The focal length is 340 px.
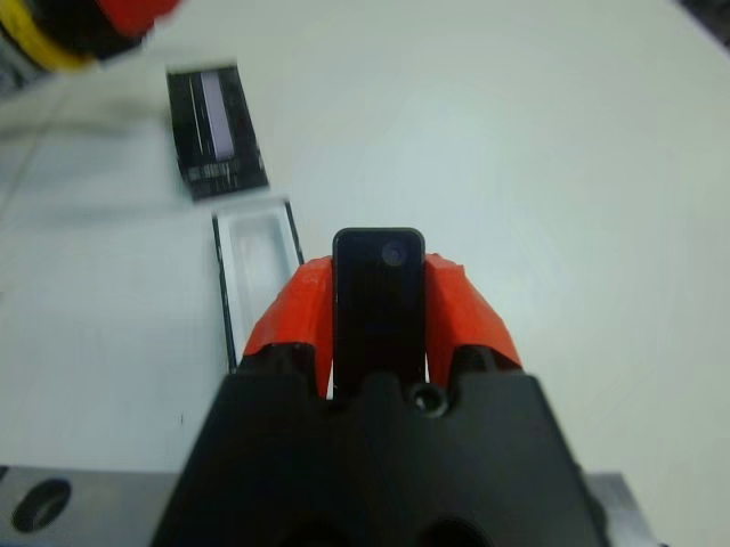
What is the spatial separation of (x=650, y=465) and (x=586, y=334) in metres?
0.08

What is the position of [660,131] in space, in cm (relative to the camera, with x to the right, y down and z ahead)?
(27.5, -15.8, 32.3)

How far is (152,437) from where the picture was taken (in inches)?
6.97

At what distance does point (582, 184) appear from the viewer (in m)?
0.28

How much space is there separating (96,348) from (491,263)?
253mm

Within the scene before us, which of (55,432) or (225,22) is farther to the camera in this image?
(225,22)

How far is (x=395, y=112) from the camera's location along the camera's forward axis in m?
0.30

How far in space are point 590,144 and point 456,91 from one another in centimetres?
13.1

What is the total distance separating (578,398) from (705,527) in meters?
0.09

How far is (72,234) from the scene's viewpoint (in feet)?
0.73

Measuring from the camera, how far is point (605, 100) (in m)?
0.34

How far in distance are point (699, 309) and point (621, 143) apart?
16.6cm

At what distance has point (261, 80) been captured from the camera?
0.31 metres

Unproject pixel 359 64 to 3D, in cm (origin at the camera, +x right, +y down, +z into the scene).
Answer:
(-1.6, -22.3, 32.7)

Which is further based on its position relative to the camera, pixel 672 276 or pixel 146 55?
pixel 146 55

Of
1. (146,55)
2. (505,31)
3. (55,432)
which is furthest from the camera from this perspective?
(505,31)

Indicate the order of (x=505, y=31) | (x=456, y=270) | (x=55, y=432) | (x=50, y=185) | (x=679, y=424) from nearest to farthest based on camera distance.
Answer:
(x=456, y=270) → (x=55, y=432) → (x=679, y=424) → (x=50, y=185) → (x=505, y=31)

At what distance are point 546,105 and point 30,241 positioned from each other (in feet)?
1.42

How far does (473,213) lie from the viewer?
26.0cm

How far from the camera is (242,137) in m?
0.24

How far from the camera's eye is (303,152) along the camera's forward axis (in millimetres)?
273

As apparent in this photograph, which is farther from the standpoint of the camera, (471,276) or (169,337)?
(471,276)

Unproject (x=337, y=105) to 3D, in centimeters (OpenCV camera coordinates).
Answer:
(-3.4, -16.7, 29.9)
